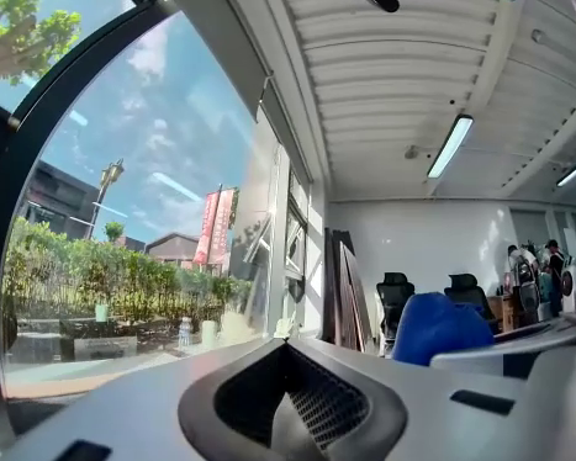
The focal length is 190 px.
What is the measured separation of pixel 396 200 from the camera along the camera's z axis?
3497 millimetres

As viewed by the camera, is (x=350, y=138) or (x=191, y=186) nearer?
(x=191, y=186)

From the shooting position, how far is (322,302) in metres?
2.355

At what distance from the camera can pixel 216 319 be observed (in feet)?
3.418

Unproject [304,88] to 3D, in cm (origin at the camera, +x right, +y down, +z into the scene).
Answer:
(16.2, -142.5, 164.3)

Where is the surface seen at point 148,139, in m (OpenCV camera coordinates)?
(-0.578, -0.393, 0.643)

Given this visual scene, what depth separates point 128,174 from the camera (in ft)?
1.890

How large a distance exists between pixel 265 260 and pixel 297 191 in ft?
3.908

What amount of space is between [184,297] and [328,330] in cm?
214.3

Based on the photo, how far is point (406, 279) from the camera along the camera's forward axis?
7.376ft

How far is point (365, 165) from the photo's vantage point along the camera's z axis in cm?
297.2

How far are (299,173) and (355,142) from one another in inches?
40.56

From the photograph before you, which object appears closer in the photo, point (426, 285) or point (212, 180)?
point (212, 180)

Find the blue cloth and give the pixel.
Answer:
(434, 328)

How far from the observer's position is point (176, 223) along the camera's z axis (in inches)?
33.21

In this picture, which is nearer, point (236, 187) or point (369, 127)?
point (236, 187)

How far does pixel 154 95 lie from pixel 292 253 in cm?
232.7

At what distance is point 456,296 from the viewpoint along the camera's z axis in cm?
132.8
